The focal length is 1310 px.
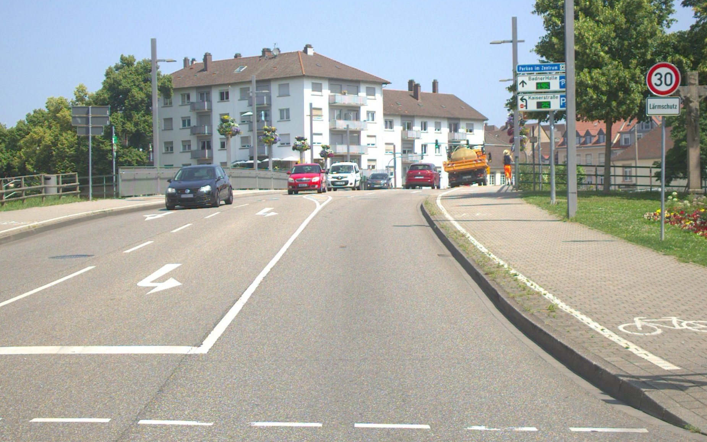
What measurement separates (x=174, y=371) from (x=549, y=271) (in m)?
9.48

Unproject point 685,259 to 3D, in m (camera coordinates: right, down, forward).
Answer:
(5.05, 0.59, 19.99)

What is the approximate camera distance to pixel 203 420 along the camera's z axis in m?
8.89

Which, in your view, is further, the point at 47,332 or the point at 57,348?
the point at 47,332

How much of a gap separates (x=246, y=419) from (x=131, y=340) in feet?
14.2

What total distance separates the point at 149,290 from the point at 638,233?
11072 millimetres

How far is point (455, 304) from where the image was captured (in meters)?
16.6

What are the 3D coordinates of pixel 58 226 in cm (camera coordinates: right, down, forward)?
(-775, 15, 3440)

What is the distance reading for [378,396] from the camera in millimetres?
9960

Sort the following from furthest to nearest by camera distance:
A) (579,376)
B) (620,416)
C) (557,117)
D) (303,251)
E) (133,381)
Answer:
1. (557,117)
2. (303,251)
3. (579,376)
4. (133,381)
5. (620,416)

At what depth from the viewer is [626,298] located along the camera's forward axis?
15535mm

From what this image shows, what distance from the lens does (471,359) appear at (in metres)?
12.1

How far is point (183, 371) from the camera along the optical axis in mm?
11007

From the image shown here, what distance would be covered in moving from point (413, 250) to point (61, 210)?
17.2 metres

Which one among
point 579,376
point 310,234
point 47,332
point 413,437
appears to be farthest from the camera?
point 310,234

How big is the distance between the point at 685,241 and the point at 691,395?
14.1 meters

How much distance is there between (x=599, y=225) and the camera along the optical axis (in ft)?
92.9

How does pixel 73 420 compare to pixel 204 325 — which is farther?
pixel 204 325

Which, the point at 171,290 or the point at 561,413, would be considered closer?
the point at 561,413

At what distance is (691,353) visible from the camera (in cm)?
1133

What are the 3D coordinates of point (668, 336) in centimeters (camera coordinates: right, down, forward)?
(297, 108, 1233)

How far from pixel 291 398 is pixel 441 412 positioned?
118 centimetres

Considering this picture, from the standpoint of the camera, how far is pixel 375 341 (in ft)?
42.7
